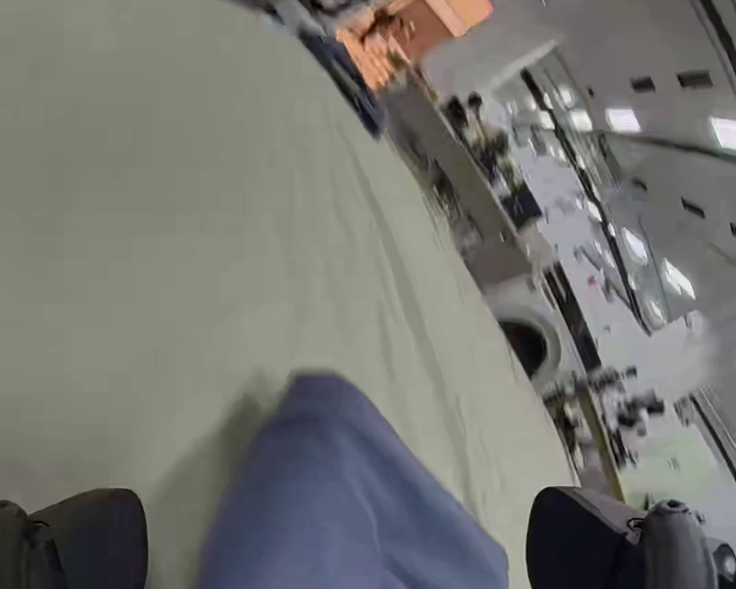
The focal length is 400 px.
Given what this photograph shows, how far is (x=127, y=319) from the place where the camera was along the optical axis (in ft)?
0.581

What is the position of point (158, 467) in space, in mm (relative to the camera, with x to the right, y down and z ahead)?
(-95, 79, 153)

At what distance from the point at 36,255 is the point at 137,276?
0.058 meters

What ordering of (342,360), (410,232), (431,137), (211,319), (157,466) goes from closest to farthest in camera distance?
(157,466)
(211,319)
(342,360)
(410,232)
(431,137)

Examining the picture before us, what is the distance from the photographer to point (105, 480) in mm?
129

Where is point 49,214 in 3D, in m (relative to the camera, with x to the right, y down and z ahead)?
(-0.166, -0.044, 0.161)

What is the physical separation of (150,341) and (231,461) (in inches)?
2.99

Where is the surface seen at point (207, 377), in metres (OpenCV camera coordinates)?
(-0.087, 0.046, 0.202)

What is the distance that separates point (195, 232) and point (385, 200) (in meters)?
0.470

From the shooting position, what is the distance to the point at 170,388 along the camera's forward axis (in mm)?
180

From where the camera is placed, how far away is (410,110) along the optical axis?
1.425 metres

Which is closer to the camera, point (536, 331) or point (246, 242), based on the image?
point (246, 242)

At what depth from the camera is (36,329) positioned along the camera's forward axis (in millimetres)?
133

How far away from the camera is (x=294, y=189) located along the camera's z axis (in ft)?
1.295

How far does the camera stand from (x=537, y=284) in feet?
4.872

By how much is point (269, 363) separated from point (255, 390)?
0.026m

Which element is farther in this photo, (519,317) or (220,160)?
(519,317)

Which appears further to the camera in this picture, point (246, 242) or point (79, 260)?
point (246, 242)

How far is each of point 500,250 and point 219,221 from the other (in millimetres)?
1438

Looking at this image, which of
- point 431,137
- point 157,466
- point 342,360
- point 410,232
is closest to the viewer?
point 157,466

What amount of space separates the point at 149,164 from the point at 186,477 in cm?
20.5

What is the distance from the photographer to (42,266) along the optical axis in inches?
5.81

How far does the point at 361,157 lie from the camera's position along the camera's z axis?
68.6cm
